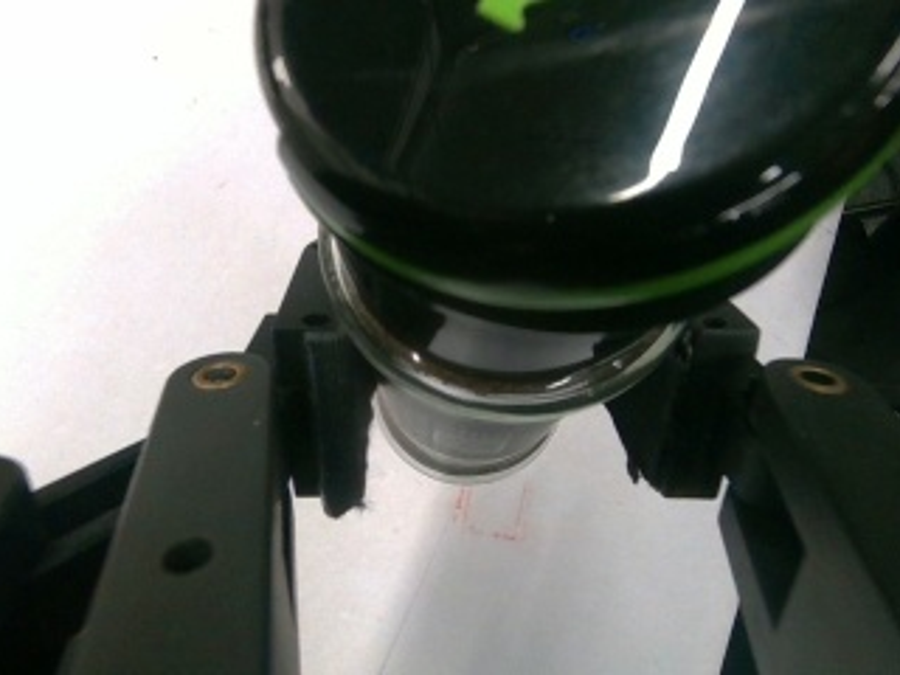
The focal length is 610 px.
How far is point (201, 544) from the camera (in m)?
0.055
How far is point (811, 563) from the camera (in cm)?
6.1
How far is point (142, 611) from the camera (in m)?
0.048
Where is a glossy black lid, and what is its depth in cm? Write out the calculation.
Position in the image: (569, 156)
Edges: (285, 154), (878, 154)
Apparent size = 878 - 285 = 593 px
Actual size ≈ 5.4 cm
Distance = focal length · actual size / apparent size = 610 · 5.4 / 593 = 5.6 cm
